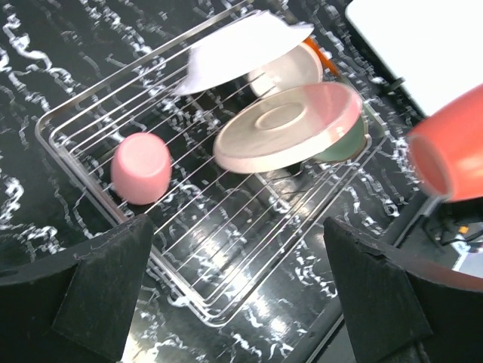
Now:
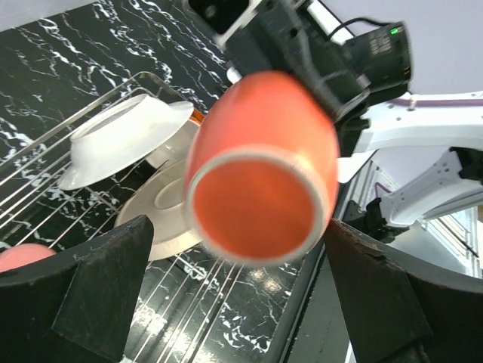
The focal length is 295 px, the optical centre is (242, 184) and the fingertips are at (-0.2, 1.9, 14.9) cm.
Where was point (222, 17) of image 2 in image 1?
out of view
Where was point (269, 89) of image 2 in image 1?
out of view
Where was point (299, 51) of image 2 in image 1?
out of view
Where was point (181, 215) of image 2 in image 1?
[280, 137]
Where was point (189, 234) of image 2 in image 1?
[286, 154]
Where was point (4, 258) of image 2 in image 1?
[129, 141]
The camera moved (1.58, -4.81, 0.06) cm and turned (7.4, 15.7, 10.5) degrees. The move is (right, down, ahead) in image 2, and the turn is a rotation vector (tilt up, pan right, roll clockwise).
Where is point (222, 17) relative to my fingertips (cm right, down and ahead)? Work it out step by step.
In image 1: out of view, so can't triangulate
Estimated depth: about 23.8 cm
Right of the camera: about -1.7 cm
Down from the camera: about -13.6 cm
From the fingertips = (right, down, depth) - fingertips = (-1.7, -13.6, 23.8) - (-0.2, 1.9, 14.9) = (-1.5, -15.5, 8.9) cm
Is that point where the fingertips would close? no
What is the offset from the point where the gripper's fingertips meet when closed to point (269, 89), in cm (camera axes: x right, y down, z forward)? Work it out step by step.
In image 1: out of view, so can't triangulate
Estimated depth: about 14.1 cm
Right of the camera = (x - centre x) * depth / focal length = (269 - 242) * 14.1 / 295 = 1.3 cm
Down from the camera = (y - centre y) * depth / focal length = (89 - 184) * 14.1 / 295 = -4.5 cm
From the fingertips = (right, down, depth) - fingertips = (1.3, -4.5, 14.1) - (-0.2, 1.9, 14.9) = (1.5, -6.4, -0.8) cm
Is that point where the fingertips would close? no
